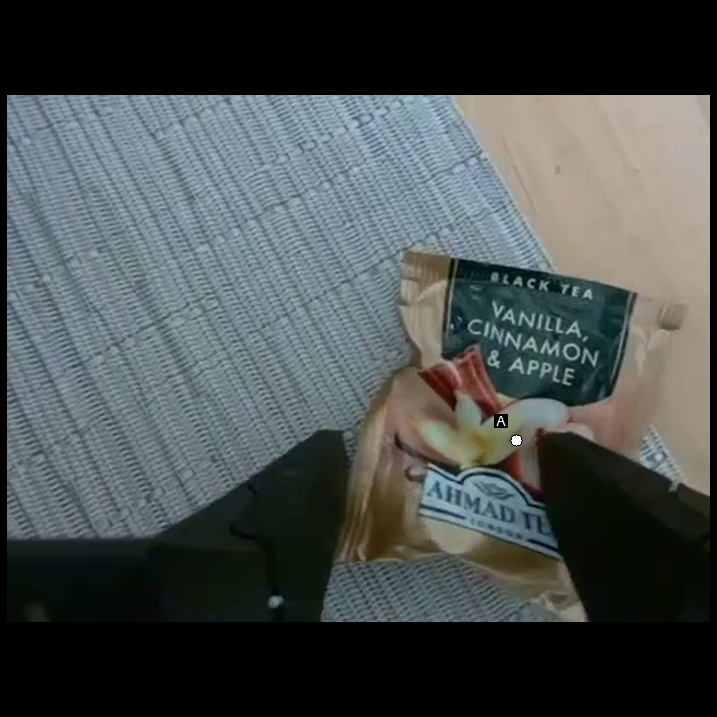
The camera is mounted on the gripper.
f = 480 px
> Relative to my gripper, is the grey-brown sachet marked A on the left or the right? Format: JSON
{"result": "right"}
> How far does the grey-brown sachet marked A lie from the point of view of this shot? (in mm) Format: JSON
{"result_mm": 96}
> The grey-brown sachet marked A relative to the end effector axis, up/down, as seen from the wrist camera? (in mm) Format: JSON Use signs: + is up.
{"up_mm": 7}
